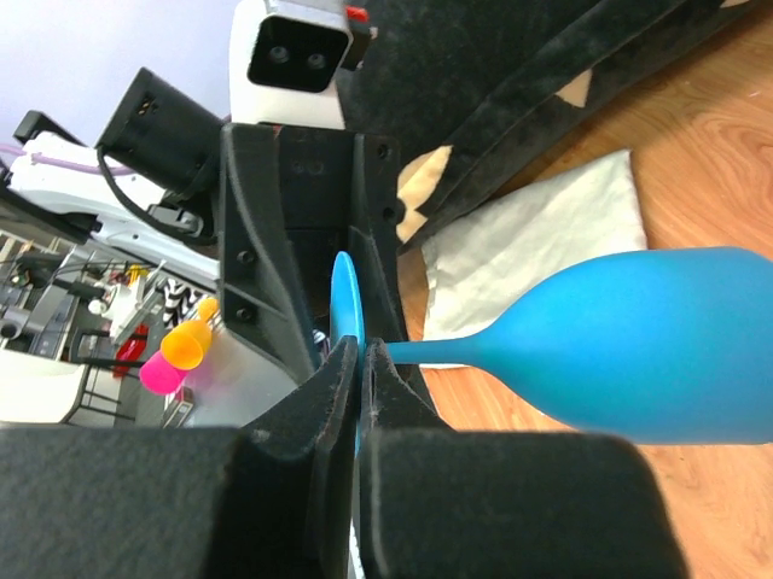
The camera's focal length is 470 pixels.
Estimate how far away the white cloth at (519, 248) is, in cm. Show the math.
Actual span: about 23.3 cm
Endpoints: (429, 294), (635, 191)
Span in pixels = sqrt((635 - 429)^2 + (294 - 191)^2) = 230 px
Depth = focal length * actual span / span in pixels = 470 * 23.3 / 230 = 47.6 cm
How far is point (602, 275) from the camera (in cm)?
17.5
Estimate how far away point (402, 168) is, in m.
0.478
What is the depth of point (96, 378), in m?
3.767
